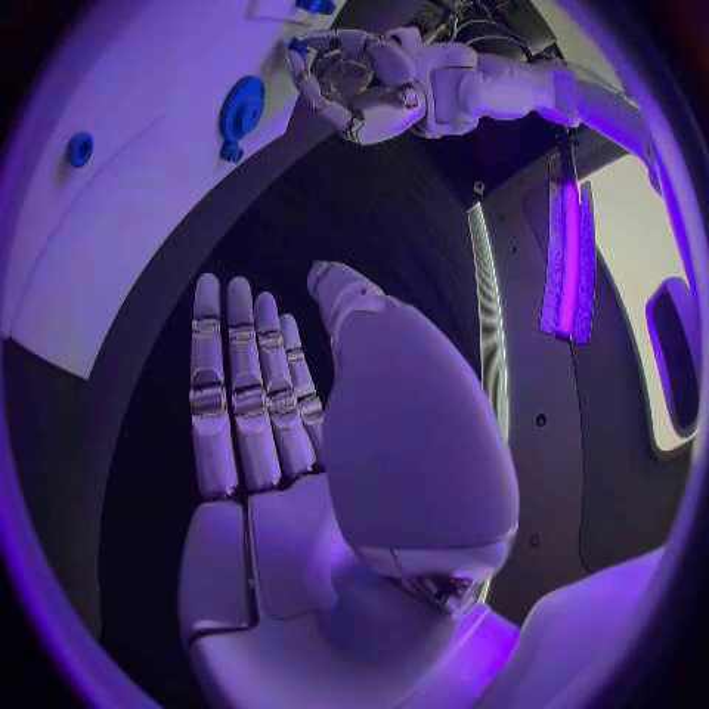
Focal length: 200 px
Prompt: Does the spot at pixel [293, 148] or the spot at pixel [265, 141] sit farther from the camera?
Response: The spot at pixel [293, 148].

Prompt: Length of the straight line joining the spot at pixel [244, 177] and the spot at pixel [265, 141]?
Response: Roughly 2.2 inches.

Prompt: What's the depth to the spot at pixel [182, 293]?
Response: Roughly 9.1 inches.

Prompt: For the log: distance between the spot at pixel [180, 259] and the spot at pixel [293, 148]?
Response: Roughly 11.5 inches.

